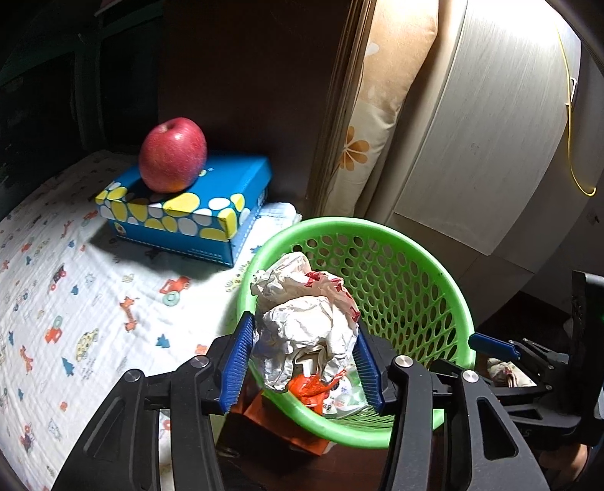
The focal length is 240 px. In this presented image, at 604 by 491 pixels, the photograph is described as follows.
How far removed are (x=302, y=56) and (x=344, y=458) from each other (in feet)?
3.21

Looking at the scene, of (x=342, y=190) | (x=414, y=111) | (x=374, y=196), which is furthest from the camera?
(x=374, y=196)

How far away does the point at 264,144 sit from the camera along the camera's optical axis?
1.072ft

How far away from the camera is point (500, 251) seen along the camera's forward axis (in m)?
0.56

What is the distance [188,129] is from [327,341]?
0.25 metres

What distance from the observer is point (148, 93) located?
0.41m

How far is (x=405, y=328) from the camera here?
0.32m

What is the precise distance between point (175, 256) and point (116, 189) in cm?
13.3

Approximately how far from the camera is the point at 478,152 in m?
0.41

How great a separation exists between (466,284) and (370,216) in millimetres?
439

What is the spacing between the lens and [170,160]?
20.8 cm

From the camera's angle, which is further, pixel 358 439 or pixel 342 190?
pixel 342 190

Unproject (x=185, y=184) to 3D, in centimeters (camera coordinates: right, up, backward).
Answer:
(-13.1, 7.1, -23.9)

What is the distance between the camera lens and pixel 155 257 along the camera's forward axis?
0.28 m

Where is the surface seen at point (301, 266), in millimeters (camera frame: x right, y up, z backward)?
(0, -10, -119)

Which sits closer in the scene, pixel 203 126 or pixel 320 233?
pixel 320 233

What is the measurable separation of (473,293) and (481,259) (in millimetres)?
182

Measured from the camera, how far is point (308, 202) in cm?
38.7

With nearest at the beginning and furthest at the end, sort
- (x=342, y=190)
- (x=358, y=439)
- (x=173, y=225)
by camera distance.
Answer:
(x=358, y=439) < (x=173, y=225) < (x=342, y=190)

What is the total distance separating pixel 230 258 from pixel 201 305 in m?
0.07

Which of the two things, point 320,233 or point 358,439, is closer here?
point 358,439

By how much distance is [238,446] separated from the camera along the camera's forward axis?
0.32 meters

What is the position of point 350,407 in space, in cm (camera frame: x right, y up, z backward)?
(8.0, -26.4, -31.4)
